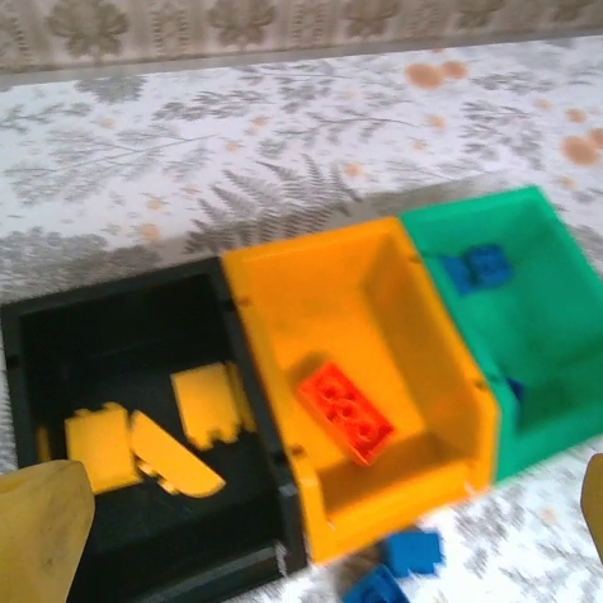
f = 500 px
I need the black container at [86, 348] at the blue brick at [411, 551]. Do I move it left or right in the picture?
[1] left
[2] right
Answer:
2
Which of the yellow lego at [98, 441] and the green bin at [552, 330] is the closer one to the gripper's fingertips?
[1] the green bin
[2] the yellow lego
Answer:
2
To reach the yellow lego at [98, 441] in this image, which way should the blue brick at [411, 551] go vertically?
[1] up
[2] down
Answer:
1
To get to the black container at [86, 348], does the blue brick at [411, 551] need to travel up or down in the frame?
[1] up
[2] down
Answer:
1
